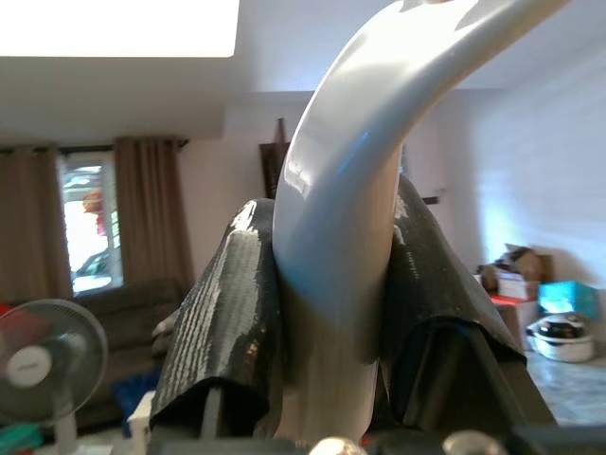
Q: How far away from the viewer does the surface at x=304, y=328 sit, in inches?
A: 2.7 inches.
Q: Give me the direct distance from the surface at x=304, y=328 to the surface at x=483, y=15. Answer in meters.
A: 0.070 meters.
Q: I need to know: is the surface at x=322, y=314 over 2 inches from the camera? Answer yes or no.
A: Yes.
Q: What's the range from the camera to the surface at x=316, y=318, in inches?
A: 2.7 inches.
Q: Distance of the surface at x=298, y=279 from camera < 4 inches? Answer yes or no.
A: Yes.
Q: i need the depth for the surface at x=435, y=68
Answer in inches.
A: 3.1 inches.
